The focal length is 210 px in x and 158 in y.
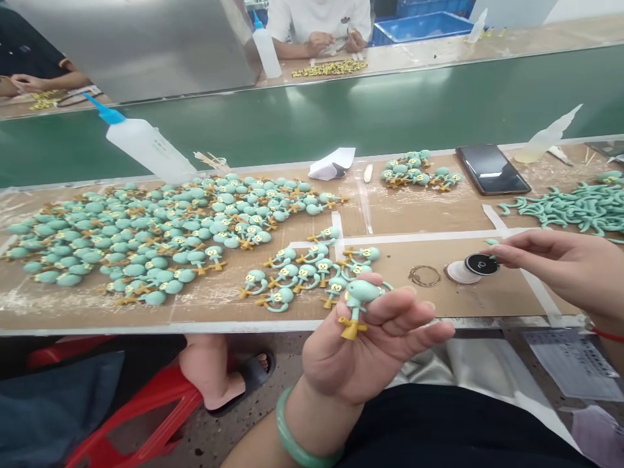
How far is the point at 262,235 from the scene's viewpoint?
0.350 metres

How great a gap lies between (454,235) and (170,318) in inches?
17.64

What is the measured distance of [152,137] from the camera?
0.392 metres

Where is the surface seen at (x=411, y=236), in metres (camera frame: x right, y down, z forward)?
(0.157, 0.006, 0.317)

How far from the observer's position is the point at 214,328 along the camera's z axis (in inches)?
11.54

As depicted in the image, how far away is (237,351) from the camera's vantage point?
0.762 metres

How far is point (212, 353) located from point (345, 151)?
2.600 ft

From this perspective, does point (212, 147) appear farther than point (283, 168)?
Yes

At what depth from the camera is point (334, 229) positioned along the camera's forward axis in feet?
1.087

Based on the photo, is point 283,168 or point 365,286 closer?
point 365,286

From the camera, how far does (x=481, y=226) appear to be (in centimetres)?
31.0

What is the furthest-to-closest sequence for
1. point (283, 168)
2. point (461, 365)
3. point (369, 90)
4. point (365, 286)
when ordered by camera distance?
point (369, 90)
point (283, 168)
point (461, 365)
point (365, 286)

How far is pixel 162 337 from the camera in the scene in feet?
1.657

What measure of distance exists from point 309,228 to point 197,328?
0.813 feet

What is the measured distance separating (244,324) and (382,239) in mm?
256

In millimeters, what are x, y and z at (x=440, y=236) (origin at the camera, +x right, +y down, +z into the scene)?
(197, 6, 307)

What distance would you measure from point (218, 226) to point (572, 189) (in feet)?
1.972

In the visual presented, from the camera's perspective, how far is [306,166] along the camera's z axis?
460 millimetres

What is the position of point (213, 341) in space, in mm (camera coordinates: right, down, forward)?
(-270, 395, 602)

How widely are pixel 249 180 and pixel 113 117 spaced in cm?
22.4

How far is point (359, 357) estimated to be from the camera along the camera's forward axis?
0.167m

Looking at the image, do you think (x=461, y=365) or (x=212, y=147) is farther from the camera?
(x=212, y=147)

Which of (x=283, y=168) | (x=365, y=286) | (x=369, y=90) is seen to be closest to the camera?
(x=365, y=286)
